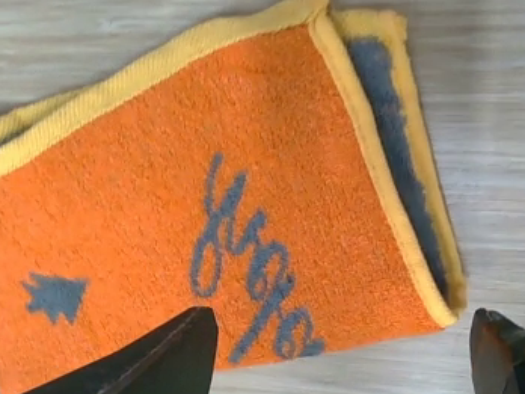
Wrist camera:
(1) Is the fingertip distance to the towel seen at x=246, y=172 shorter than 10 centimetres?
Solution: yes
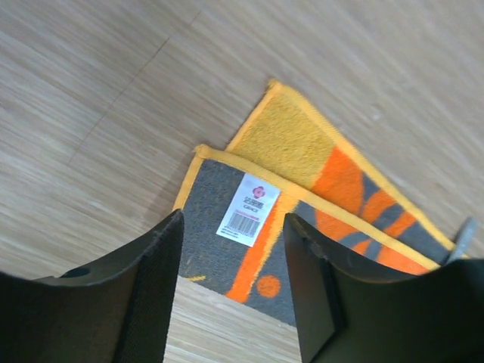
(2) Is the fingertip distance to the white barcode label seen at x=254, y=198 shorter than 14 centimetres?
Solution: yes
